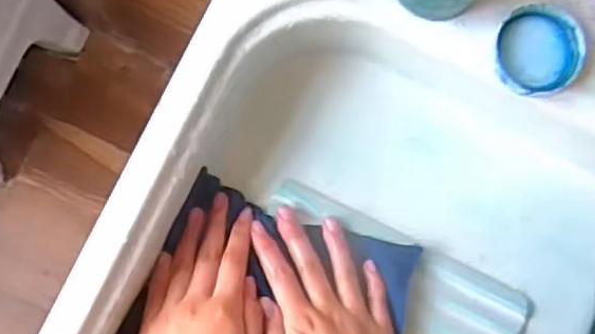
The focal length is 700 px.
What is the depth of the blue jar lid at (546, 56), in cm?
43.5
